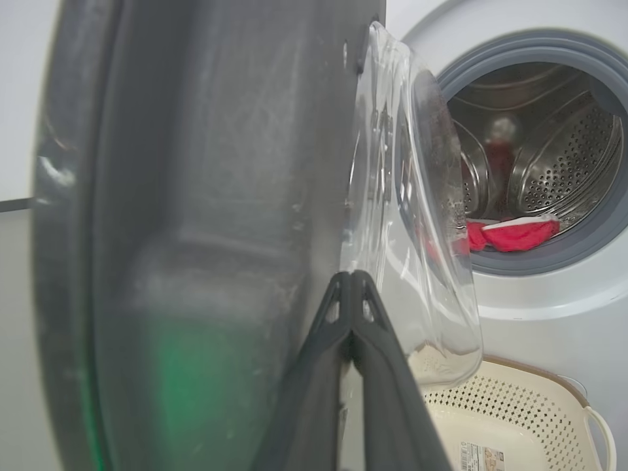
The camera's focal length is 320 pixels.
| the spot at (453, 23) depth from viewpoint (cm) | 36 |
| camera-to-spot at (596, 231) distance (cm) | 40 |
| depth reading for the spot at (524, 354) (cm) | 52 |
